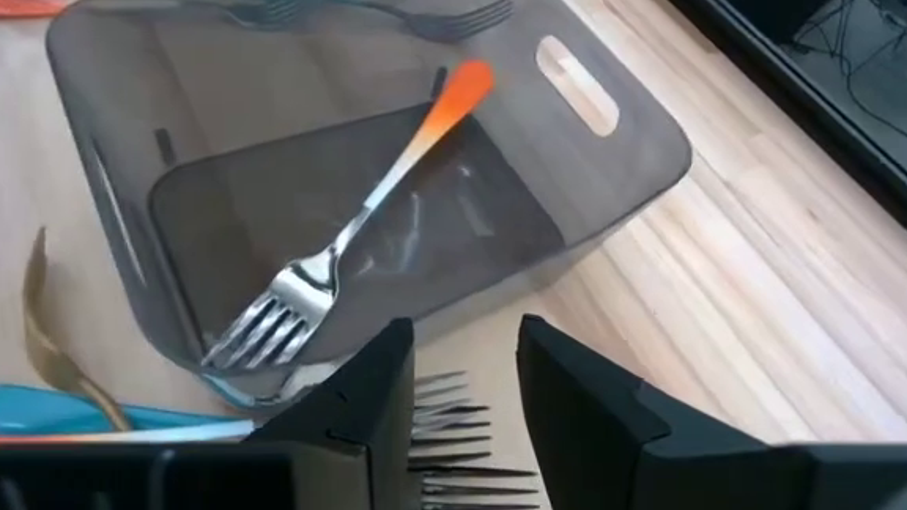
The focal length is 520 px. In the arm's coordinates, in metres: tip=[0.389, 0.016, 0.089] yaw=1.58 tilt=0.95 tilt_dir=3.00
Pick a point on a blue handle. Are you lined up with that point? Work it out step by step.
Blue handle: pixel (14, 410)
Spot straight below the gripper: (395, 442)
Error right in the picture ~ -0.129 m
Error up in the picture ~ 0.002 m
Picture right, in the arm's axes = (cos(yaw), sin(yaw)) = (cos(1.58), sin(1.58)) = (-0.009, 1.000)
Picture up, in the arm's axes = (-sin(yaw), cos(yaw)) = (-1.000, -0.009)
Move = error right * picture right + error up * picture up = -0.129 * (-0.009, 1.000) + 0.002 * (-1.000, -0.009) = (-0.001, -0.129) m
Target = tip + move = (0.389, 0.016) + (-0.001, -0.129) = (0.388, -0.113) m
Distance to move = sqrt((-0.001)**2 + (-0.129)**2) = 0.129 m
Lined up (within 0.02 m)? 0.129 >= 0.02, so no
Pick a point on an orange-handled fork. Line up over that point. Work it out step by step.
Orange-handled fork: pixel (266, 334)
Spot straight below the gripper: (395, 442)
Error right in the picture ~ -0.053 m
Error up in the picture ~ 0.036 m
Picture right, in the arm's axes = (cos(yaw), sin(yaw)) = (cos(1.58), sin(1.58)) = (-0.009, 1.000)
Picture up, in the arm's axes = (-sin(yaw), cos(yaw)) = (-1.000, -0.009)
Move = error right * picture right + error up * picture up = -0.053 * (-0.009, 1.000) + 0.036 * (-1.000, -0.009) = (-0.036, -0.053) m
Target = tip + move = (0.389, 0.016) + (-0.036, -0.053) = (0.353, -0.037) m
Distance to move = sqrt((-0.036)**2 + (-0.053)**2) = 0.064 m
Already lined up (within 0.02 m)? 0.064 >= 0.02, so no
